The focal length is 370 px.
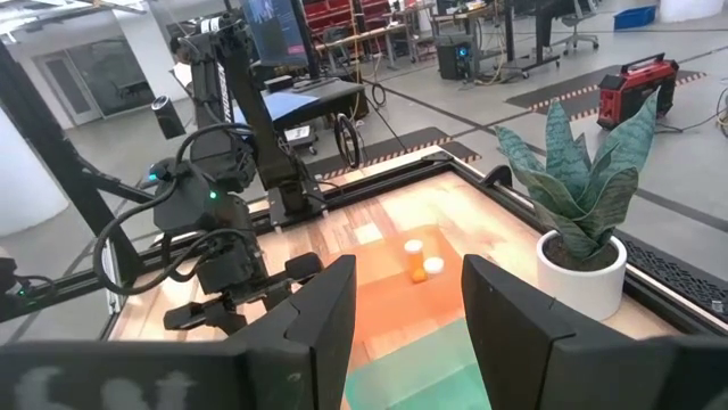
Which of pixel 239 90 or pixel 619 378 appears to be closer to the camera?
pixel 619 378

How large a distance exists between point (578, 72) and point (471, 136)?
2.129 m

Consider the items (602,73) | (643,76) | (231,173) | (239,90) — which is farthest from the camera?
(602,73)

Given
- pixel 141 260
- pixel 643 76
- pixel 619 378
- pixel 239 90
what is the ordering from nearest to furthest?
pixel 619 378, pixel 239 90, pixel 141 260, pixel 643 76

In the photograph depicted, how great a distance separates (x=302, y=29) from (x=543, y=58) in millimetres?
5119

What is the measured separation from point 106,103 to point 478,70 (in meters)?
5.212

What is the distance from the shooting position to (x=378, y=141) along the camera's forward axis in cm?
398.7

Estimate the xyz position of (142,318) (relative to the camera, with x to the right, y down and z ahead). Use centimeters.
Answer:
(-39.4, 19.2, 64.1)

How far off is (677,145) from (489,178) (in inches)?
105.98

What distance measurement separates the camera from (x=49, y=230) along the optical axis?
11.573ft

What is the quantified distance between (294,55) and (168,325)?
0.981 m

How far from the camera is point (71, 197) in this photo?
66.7 centimetres

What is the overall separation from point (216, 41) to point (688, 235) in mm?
2244

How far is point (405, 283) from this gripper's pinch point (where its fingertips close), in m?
0.472

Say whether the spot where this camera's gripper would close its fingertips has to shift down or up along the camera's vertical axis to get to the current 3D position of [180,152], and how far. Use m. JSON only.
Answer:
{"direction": "up", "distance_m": 0.082}

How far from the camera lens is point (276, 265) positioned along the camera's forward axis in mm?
695

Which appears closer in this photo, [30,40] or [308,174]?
[308,174]

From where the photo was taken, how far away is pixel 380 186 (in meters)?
0.855

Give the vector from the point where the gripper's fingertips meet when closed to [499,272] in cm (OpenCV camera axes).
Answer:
(2.1, -0.3, -2.0)

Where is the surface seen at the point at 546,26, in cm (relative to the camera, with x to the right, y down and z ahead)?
(239.1, -242.4, 487.5)

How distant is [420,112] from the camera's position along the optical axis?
459.1 cm

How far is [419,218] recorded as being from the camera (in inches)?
28.59

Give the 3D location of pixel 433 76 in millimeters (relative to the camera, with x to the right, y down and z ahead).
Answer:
(1067, -2107, 5893)

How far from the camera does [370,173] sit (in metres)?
0.943

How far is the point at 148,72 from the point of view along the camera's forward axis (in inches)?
194.70

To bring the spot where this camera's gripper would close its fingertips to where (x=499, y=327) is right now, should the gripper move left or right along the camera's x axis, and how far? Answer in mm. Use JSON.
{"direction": "right", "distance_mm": 18}

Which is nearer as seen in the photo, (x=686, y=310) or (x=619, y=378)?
(x=619, y=378)
